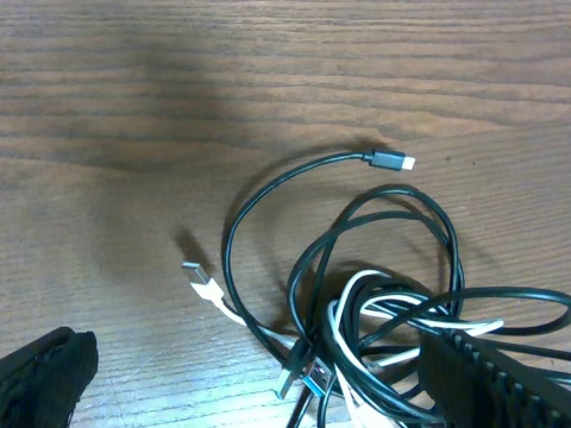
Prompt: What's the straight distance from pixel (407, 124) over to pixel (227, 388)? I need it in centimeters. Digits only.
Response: 21.0

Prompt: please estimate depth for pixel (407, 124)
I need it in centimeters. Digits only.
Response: 27.7

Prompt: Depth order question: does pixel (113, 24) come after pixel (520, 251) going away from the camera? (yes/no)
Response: No

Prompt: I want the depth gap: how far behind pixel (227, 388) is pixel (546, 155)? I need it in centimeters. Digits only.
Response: 8.1

